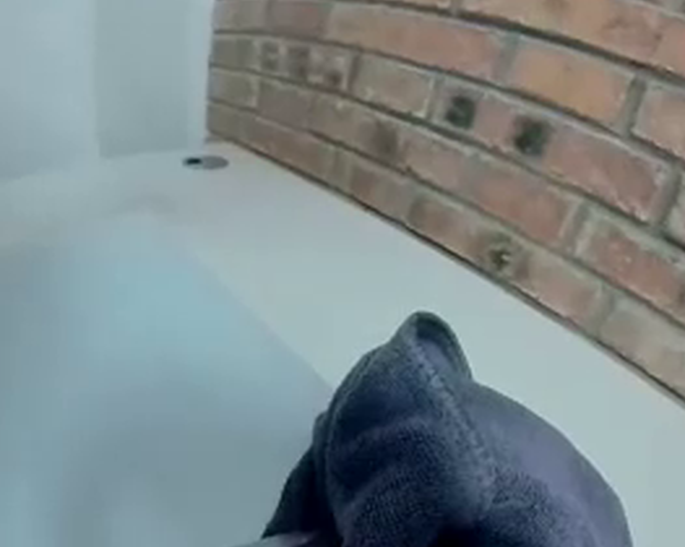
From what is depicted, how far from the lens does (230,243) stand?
0.383 meters

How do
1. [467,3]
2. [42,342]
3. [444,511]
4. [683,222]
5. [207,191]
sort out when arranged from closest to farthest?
[444,511], [42,342], [683,222], [467,3], [207,191]

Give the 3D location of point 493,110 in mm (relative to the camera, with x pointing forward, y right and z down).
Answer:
(364, 144, -162)

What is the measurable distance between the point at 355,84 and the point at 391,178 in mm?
125

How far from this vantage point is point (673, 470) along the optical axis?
0.716ft

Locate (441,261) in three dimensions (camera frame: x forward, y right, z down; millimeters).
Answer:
(421, 107, -14)

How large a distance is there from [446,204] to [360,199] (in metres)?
0.126

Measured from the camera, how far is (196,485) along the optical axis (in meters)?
0.172

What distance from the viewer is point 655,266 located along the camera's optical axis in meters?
0.290

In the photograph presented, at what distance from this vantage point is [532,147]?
1.137 feet

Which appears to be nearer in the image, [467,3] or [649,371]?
[649,371]

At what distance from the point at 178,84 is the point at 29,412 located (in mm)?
641

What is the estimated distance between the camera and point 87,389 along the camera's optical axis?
0.688ft

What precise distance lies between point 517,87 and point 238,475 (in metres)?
0.387

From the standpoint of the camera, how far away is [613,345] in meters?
0.328

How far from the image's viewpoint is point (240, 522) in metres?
0.160

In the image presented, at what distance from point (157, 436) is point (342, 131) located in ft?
1.388

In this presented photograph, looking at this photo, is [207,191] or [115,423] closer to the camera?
[115,423]

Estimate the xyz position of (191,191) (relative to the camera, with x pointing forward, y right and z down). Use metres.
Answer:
(0.482, -0.187, -0.105)

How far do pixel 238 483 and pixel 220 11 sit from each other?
72.4 centimetres

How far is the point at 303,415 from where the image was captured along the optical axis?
22.2cm

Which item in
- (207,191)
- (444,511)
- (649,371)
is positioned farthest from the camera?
(207,191)

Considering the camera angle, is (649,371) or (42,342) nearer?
(42,342)
